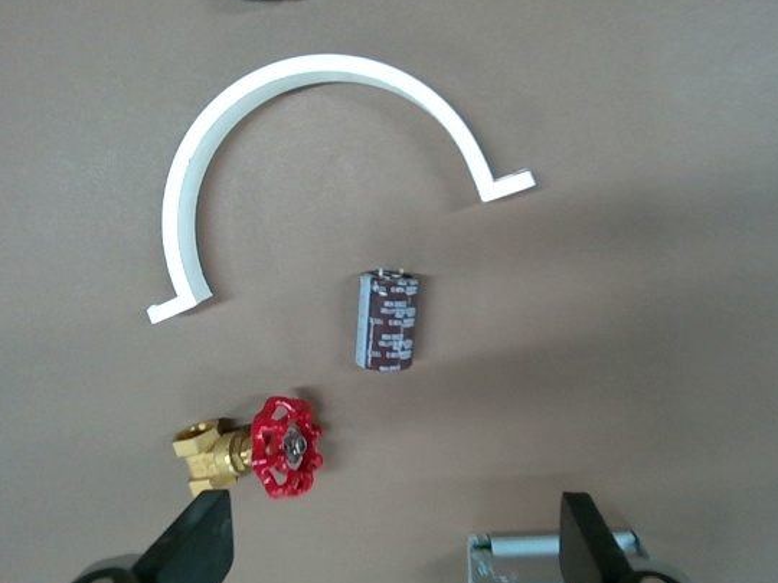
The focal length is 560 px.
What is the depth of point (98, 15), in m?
0.266
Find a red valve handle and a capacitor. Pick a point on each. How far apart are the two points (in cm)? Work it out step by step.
Red valve handle: at (287, 459), depth ≈ 27.7 cm
Capacitor: at (386, 326), depth ≈ 26.8 cm
Difference across the image ≈ 8.4 cm
Depth difference = 27.7 - 26.8 = 0.9 cm
Distance = √(difference across the image² + depth difference²) = √(8.4² + 0.9²) = 8.4 cm
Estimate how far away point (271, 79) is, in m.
0.250
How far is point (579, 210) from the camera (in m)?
0.286
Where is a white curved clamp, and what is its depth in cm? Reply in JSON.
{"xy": [303, 71], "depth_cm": 25.0}
